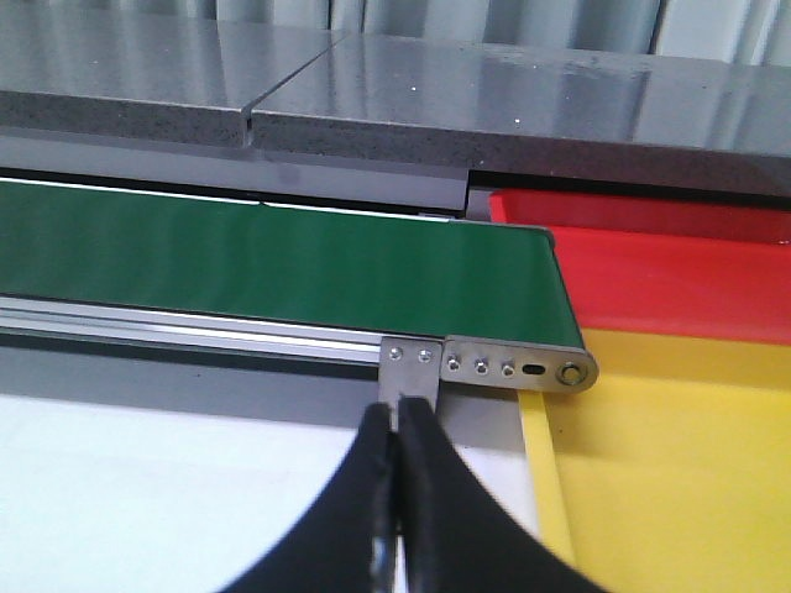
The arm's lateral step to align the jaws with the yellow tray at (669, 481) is 14.5 cm right.
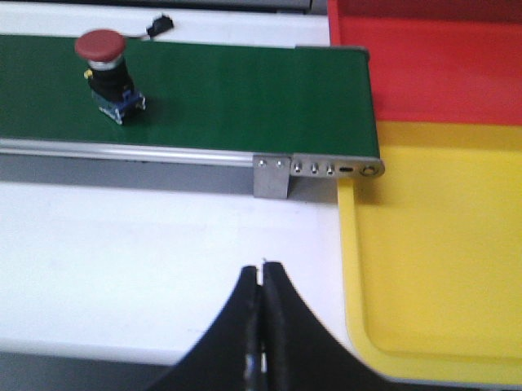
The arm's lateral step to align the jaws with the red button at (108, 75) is 12.8 cm left.
